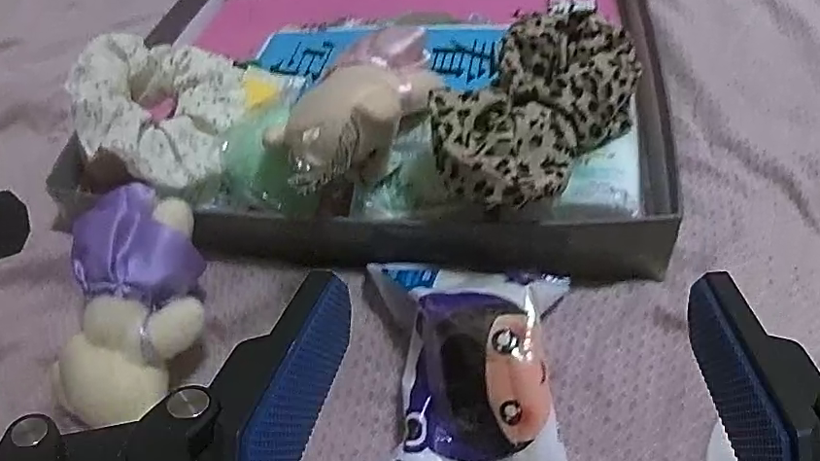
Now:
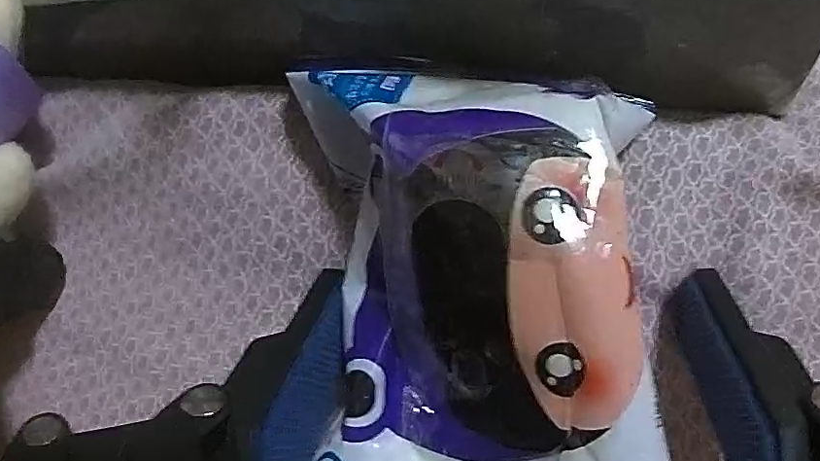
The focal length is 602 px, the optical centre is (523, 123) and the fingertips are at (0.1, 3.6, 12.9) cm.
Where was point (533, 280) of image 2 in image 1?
[498, 371]
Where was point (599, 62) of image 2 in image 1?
[543, 257]
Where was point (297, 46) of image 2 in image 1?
[372, 248]
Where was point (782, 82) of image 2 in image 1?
[656, 261]
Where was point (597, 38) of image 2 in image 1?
[542, 247]
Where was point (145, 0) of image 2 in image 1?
[281, 221]
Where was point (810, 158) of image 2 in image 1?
[672, 303]
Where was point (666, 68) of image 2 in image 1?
[582, 259]
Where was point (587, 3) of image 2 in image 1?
[534, 231]
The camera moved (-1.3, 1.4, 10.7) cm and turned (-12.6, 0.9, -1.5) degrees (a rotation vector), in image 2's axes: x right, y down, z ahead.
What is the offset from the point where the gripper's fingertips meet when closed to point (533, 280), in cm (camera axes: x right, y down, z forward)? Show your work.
In image 1: (498, 371)
Lens distortion: too large to triangulate
Depth ≈ 8.5 cm
Right of the camera = (x - centre x) * depth / focal length = (533 - 523) * 8.5 / 602 = 0.1 cm
Down from the camera = (y - centre y) * depth / focal length = (280 - 123) * 8.5 / 602 = 2.2 cm
Offset = (right, down, depth) - fingertips = (0.1, 2.2, 8.5) - (0.1, 3.6, 12.9) = (0.0, -1.4, -4.4) cm
Between the fingers? no
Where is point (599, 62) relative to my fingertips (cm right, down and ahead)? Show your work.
In image 1: (543, 257)
Lens distortion: small
With the camera's turn undone = (543, 257) rotated by (12.6, -0.9, 1.5) degrees = (531, 123)
Shift in x = 531 - 599 = -68 px
Pixels from centre = 531 - 523 = 8 px
Depth = (focal length * move right - pixels from centre * move ahead) / shift = (602 * (-1.3) - 8 * 10.7) / (-68) = (-782.6 - 85.6) / (-68) = -868.2 / (-68) = 12.8 cm
Right of the camera = (x - centre x) * depth / focal length = (599 - 523) * 12.8 / 602 = 1.6 cm
Down from the camera = (y - centre y) * depth / focal length = (62 - 123) * 12.8 / 602 = -1.3 cm
Offset = (right, down, depth) - fingertips = (1.6, -1.3, 12.8) - (0.1, 3.6, 12.9) = (1.5, -4.9, -0.1) cm
Between the fingers? no
